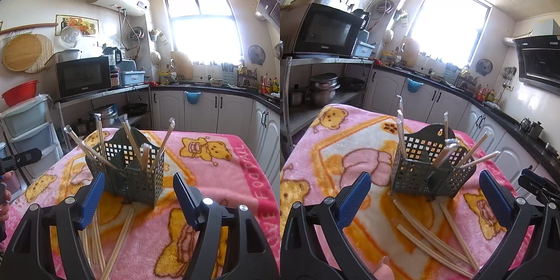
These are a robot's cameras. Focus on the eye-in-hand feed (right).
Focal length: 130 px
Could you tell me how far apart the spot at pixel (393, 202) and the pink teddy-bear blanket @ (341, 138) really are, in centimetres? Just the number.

26.5

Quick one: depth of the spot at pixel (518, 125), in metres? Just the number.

1.174

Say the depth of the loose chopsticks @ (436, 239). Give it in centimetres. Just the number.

21.1

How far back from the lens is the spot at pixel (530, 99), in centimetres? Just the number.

111.7

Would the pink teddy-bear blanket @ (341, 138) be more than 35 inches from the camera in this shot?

no

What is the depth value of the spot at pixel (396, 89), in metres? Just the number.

1.480

